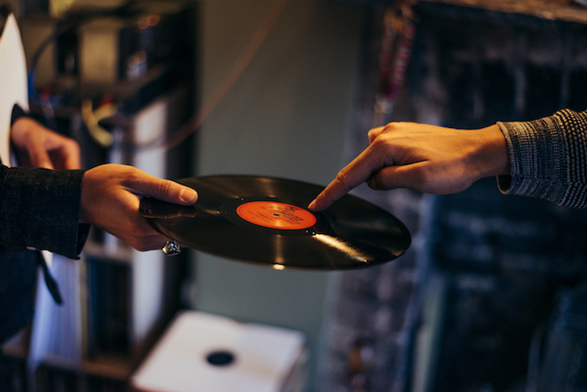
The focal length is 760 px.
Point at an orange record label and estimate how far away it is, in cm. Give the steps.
Location: (276, 215)
Endpoints: (237, 209), (315, 221)
Apparent span = sqrt((315 - 237)**2 + (221 - 209)**2) = 79 px
Real span ~ 9.3 cm
Depth = focal length * real span / apparent span = 760 * 9.3 / 79 = 89.5 cm
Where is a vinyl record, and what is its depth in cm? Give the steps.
Location: (278, 223)
Endpoints: (140, 207), (408, 242)
Apparent span = sqrt((408 - 140)**2 + (242 - 207)**2) = 270 px
Real span ~ 30.1 cm
Depth = focal length * real span / apparent span = 760 * 30.1 / 270 = 84.7 cm
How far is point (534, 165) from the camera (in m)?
0.88
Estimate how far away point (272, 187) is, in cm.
96.1
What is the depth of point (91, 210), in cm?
87.4
